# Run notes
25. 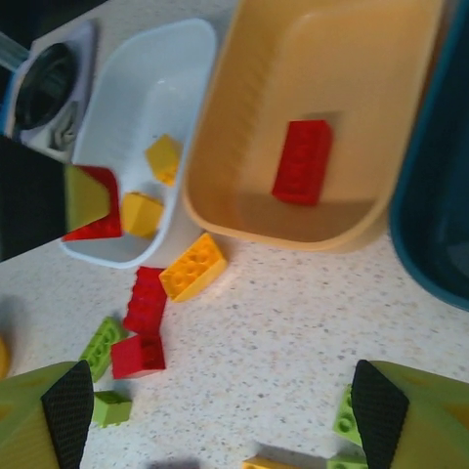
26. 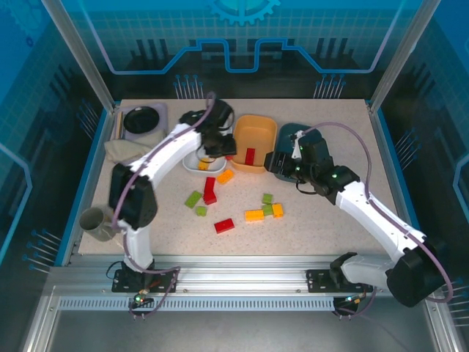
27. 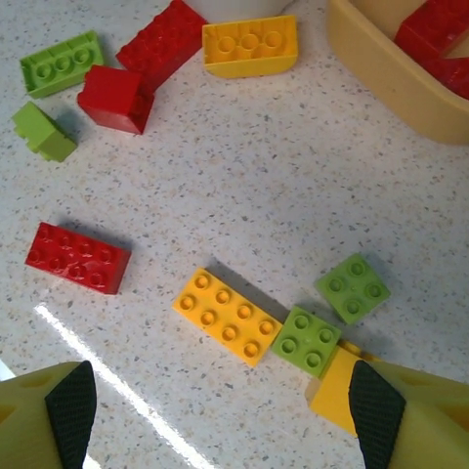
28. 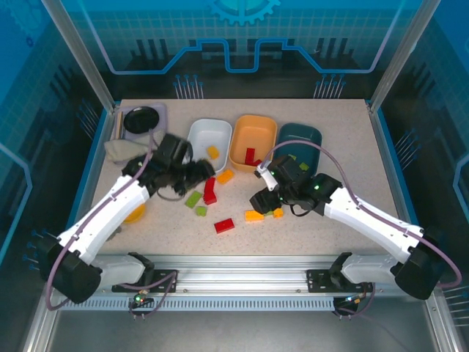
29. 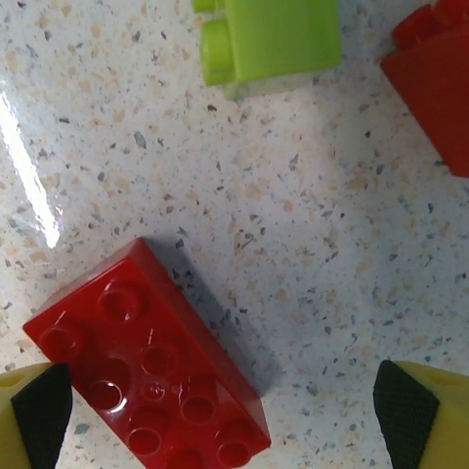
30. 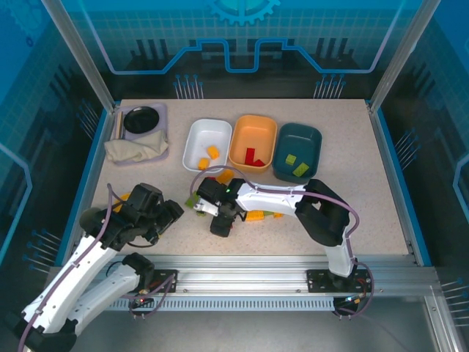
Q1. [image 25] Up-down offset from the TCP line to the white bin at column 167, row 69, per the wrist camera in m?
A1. up 0.053 metres

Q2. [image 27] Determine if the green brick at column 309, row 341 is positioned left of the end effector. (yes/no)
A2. no

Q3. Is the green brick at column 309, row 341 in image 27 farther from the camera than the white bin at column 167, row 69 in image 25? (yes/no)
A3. no

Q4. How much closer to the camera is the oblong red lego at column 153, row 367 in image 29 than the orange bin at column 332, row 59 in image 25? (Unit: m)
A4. 0.240 metres

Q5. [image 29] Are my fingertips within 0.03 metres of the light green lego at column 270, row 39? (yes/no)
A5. no

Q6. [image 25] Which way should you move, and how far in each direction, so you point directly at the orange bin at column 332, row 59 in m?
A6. right 0.099 metres, up 0.066 metres

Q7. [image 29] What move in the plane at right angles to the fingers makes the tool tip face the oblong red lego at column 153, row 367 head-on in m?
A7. left 0.017 metres, up 0.004 metres

